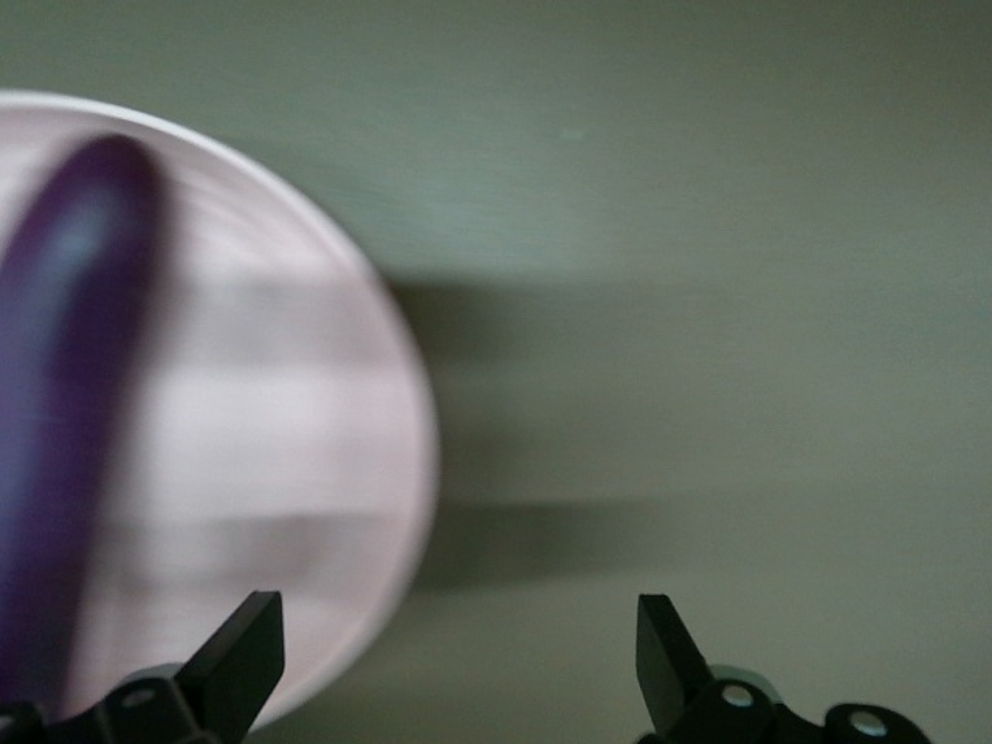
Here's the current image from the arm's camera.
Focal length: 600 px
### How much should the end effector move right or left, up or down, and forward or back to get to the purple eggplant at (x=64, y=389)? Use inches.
That's 4.5 inches left, 2.3 inches up and 0.5 inches forward.

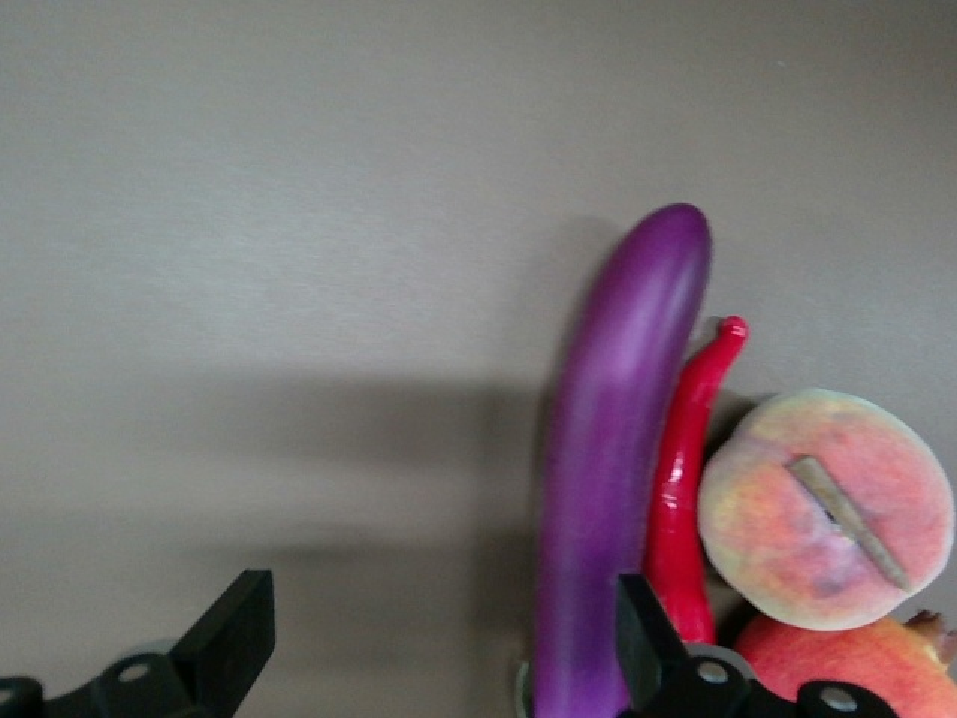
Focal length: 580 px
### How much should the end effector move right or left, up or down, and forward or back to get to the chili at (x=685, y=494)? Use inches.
That's 3.4 inches right, 0.4 inches up and 2.0 inches forward.

